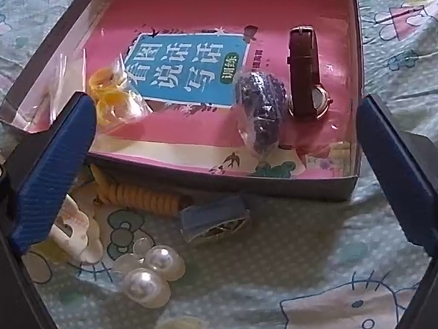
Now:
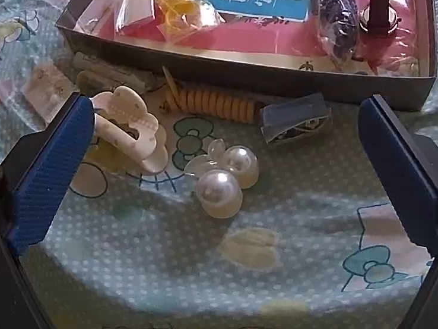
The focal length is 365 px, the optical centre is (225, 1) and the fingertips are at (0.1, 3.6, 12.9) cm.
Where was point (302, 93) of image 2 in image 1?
[225, 189]
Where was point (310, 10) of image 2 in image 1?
[236, 97]
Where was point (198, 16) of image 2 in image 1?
[126, 108]
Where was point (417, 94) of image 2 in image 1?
[342, 188]
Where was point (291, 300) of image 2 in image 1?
out of view
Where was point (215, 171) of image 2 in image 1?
[140, 270]
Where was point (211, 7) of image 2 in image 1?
[139, 97]
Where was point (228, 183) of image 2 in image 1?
[151, 281]
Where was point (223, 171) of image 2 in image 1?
[146, 270]
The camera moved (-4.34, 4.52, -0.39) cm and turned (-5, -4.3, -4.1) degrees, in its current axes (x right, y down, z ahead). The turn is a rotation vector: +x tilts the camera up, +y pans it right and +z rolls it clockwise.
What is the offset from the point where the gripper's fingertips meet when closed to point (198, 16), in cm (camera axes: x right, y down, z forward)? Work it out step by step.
Same point in image 1: (126, 108)
Lens distortion: too large to triangulate
Depth ≈ 30.3 cm
Right of the camera = (x - centre x) * depth / focal length = (198 - 225) * 30.3 / 365 = -2.2 cm
Down from the camera = (y - centre y) * depth / focal length = (16 - 1) * 30.3 / 365 = 1.2 cm
From the fingertips = (right, down, depth) - fingertips = (-2.2, 1.2, 30.3) - (0.1, 3.6, 12.9) = (-2.3, -2.4, 17.4) cm
Is that point where the fingertips would close? no
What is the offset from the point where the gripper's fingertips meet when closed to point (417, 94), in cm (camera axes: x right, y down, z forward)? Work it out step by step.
Same point in image 1: (342, 188)
Lens distortion: too large to triangulate
Depth ≈ 20.4 cm
Right of the camera ≈ 12.2 cm
Down from the camera ≈ 5.9 cm
From the fingertips = (right, down, depth) - fingertips = (12.2, 5.9, 20.4) - (0.1, 3.6, 12.9) = (12.1, 2.3, 7.5) cm
Is that point where the fingertips would close? no
